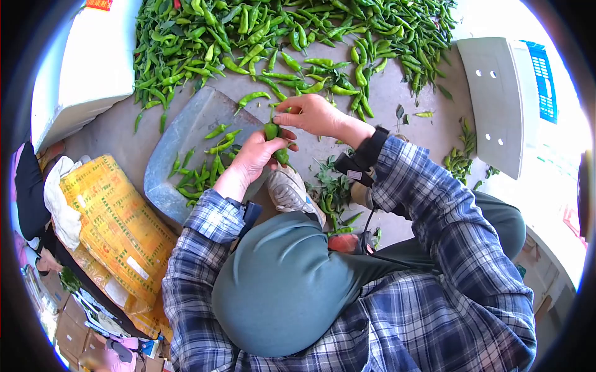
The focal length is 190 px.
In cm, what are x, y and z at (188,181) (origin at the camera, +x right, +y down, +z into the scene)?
(-32.5, -3.7, 47.8)

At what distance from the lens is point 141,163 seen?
1.477ft

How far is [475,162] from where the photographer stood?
584 mm

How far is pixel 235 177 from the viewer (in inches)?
11.83

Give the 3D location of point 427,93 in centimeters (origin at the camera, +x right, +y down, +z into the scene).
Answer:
(40.3, -32.3, 44.8)

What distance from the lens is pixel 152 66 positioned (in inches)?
11.76

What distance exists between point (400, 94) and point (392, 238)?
1.775 ft

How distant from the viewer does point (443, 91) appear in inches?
17.15

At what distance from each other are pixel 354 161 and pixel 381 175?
0.172 feet

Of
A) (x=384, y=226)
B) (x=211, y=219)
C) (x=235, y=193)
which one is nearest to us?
(x=211, y=219)

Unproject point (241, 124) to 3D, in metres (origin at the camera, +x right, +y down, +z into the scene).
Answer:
(-0.151, -0.174, 0.438)

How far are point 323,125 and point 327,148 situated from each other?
8.87 inches

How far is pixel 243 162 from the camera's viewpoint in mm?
303

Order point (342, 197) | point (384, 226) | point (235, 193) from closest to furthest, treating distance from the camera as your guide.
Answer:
point (235, 193)
point (342, 197)
point (384, 226)

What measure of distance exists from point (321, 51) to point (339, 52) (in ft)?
0.155

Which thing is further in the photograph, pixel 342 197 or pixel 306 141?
pixel 342 197

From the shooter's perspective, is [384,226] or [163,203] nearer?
[163,203]

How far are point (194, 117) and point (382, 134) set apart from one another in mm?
430

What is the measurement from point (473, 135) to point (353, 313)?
827 mm

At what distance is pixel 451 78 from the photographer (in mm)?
413

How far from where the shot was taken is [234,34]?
0.316 metres

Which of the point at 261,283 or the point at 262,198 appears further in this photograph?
the point at 262,198

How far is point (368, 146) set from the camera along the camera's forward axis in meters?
0.258
